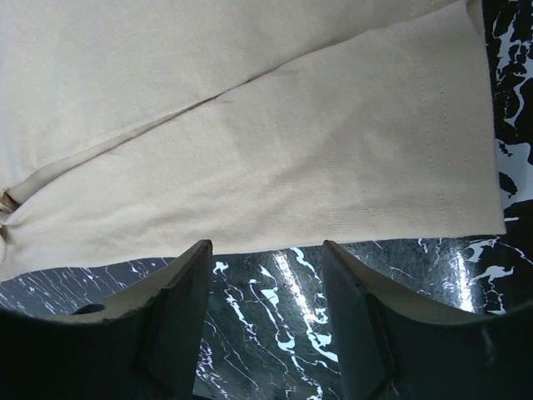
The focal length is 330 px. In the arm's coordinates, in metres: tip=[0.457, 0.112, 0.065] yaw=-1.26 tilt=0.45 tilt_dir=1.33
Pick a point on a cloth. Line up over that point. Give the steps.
Cloth: pixel (248, 125)
Spot straight below the gripper: (301, 185)
Gap right in the image ~ -0.031 m
Gap up in the image ~ 0.033 m
Image right, in the arm's axes = (cos(yaw), sin(yaw)) = (cos(-1.26), sin(-1.26)) = (0.306, -0.952)
Image up, in the arm's axes = (-sin(yaw), cos(yaw)) = (0.952, 0.306)
Move = gap right * image right + gap up * image up = -0.031 * (0.306, -0.952) + 0.033 * (0.952, 0.306) = (0.022, 0.040) m
Target = tip + move = (0.457, 0.112) + (0.022, 0.040) = (0.479, 0.152) m
Distance to move = sqrt(0.022**2 + 0.040**2) = 0.046 m
Lined up before the move (within 0.02 m)? 0.046 >= 0.02, so no
